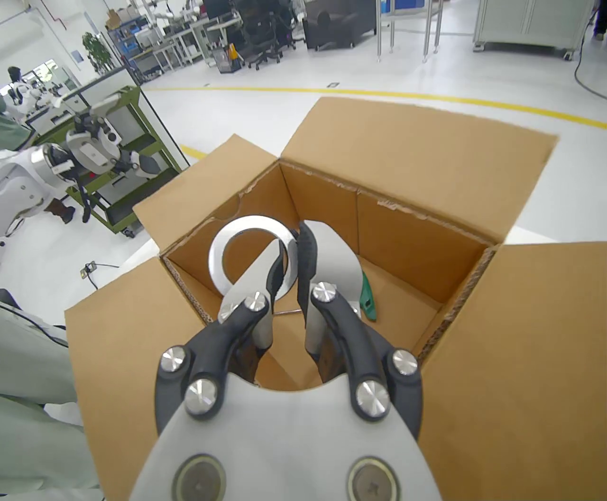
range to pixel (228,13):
305.0 cm
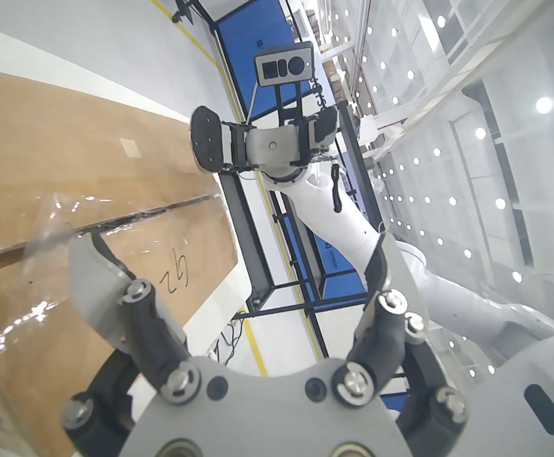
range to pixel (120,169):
19.8 cm
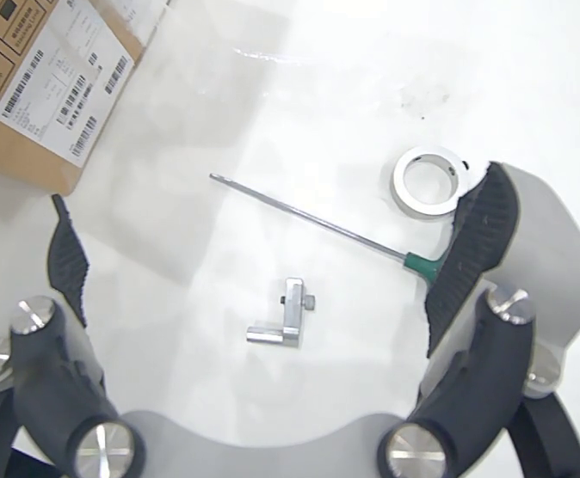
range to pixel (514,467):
25.9 cm
